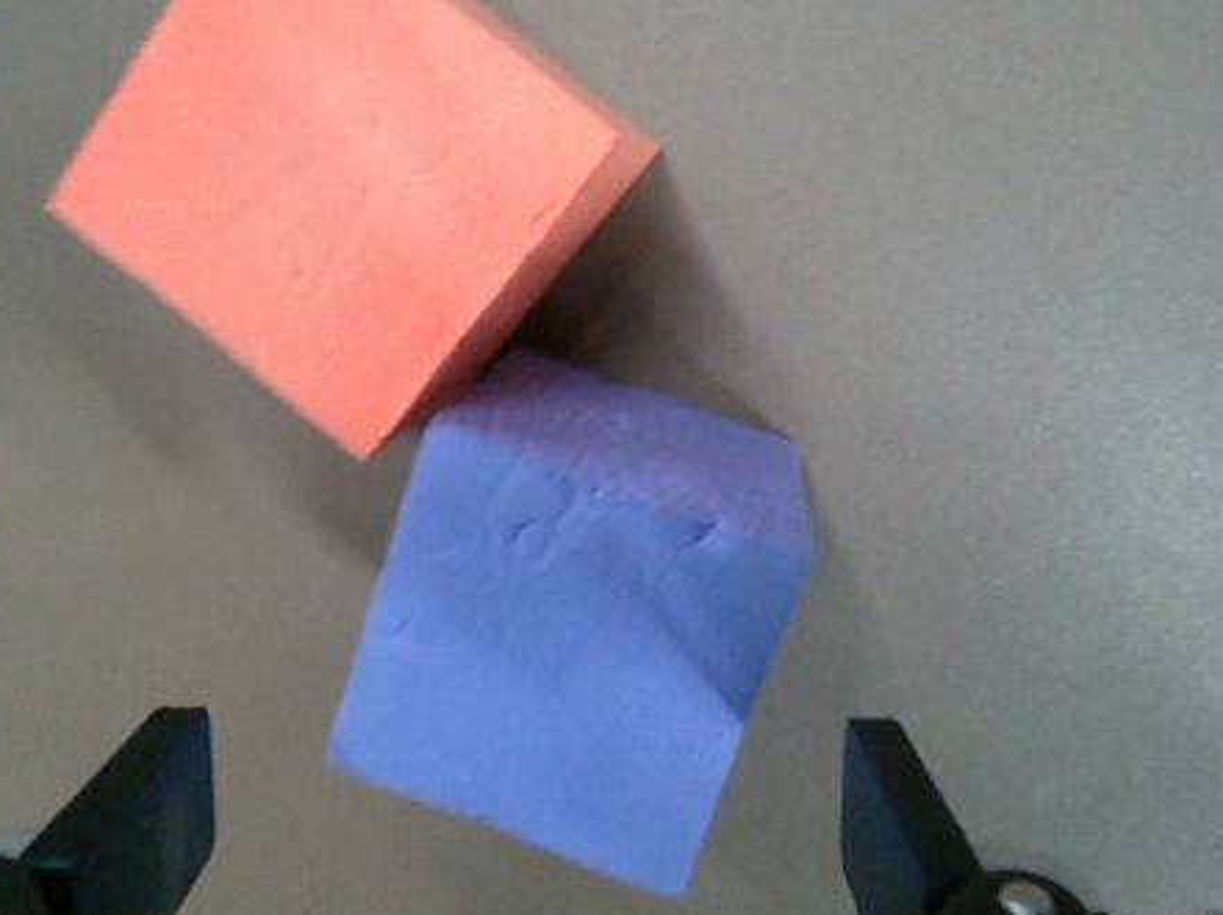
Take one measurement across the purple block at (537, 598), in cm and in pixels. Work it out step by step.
Physical span ~ 5.7 cm
Edges: (390, 543), (761, 682)
Apparent span = sqrt((761 - 390)**2 + (682 - 543)**2) = 396 px
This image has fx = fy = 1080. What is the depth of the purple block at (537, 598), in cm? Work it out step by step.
Distance from the camera = focal length * physical span / apparent span = 1080 * 5.7 / 396 = 15.5 cm
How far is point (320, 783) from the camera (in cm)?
23.6
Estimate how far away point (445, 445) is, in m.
0.155
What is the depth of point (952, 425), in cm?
20.1
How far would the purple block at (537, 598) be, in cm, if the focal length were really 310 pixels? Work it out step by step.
Distance from the camera = focal length * physical span / apparent span = 310 * 5.7 / 396 = 4.5 cm
